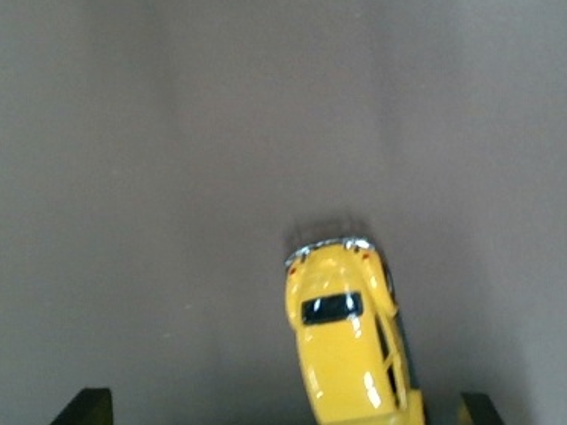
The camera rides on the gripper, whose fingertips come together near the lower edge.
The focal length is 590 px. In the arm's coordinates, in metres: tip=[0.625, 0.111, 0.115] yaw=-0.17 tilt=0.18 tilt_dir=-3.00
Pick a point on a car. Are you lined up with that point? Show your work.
Car: pixel (342, 302)
Going straight down, the gripper lands at: (334, 305)
Error right in the image ≈ 0.003 m
Error up in the image ≈ 0.001 m
Image right, in the arm's axes = (cos(yaw), sin(yaw)) = (cos(-0.17), sin(-0.17)) = (0.986, -0.169)
Image up, in the arm's axes = (-sin(yaw), cos(yaw)) = (0.169, 0.986)
Move = error right · image right + error up · image up = 0.003 · (0.986, -0.169) + 0.001 · (0.169, 0.986) = (0.003, 0.000) m
Goal = tip + move = (0.625, 0.111) + (0.003, 0.000) = (0.628, 0.111) m
Distance to move = √(0.003² + 0.000²) = 0.003 m
Lined up (within 0.02 m)? 0.003 < 0.02, so yes
